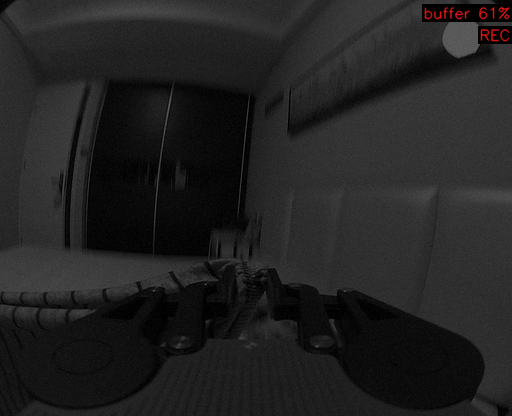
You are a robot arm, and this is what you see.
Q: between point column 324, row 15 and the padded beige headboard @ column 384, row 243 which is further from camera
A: point column 324, row 15
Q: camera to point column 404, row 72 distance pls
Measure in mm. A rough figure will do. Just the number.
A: 698
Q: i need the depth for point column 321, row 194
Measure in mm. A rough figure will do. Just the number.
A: 1137
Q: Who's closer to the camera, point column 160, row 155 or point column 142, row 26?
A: point column 142, row 26
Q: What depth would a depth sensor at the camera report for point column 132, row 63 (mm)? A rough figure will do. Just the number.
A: 1883
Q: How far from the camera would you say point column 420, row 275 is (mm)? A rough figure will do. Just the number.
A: 572
